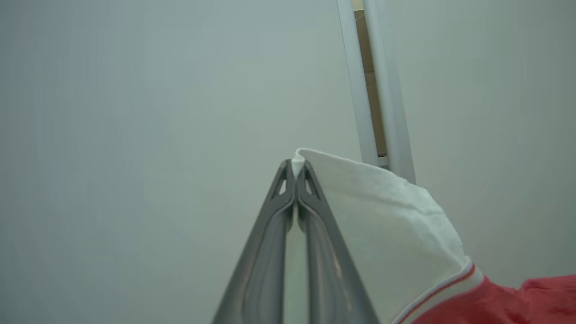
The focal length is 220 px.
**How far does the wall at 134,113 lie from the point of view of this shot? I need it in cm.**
Roughly 36.4 cm.

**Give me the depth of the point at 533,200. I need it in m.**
Roughly 0.374 m.

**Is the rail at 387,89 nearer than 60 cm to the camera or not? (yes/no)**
Yes.

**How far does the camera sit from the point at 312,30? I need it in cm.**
Roughly 39.3 cm.

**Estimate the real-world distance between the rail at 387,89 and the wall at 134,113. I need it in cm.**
Roughly 43.5 cm.

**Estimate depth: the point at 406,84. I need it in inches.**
Roughly 15.2 in.

